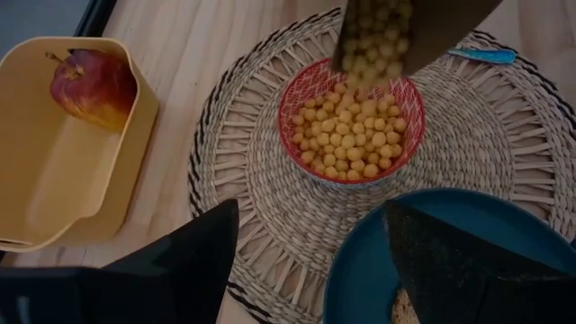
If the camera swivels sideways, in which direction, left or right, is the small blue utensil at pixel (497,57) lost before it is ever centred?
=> left
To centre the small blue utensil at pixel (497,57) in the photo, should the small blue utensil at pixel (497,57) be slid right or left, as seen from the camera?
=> left
